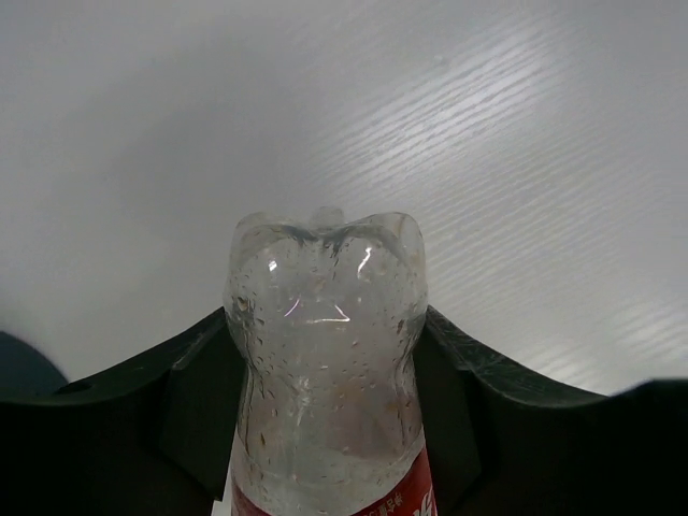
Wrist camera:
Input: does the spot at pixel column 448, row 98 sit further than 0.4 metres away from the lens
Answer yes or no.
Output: no
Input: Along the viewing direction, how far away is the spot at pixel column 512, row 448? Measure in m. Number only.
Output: 0.056
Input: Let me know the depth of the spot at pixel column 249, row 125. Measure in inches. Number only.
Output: 7.8
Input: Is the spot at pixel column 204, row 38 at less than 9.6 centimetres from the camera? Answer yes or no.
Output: no
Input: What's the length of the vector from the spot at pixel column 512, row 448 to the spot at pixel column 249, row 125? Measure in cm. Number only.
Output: 18.2
